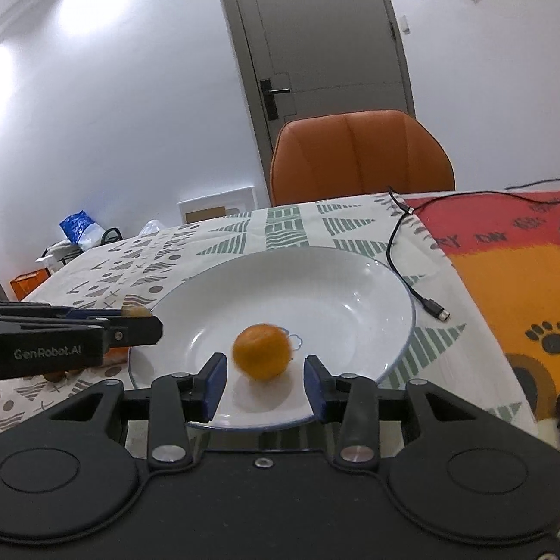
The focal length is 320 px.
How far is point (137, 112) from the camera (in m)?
1.573
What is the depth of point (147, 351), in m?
0.226
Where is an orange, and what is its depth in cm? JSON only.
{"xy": [262, 351], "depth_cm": 18.6}
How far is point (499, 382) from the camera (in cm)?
15.1
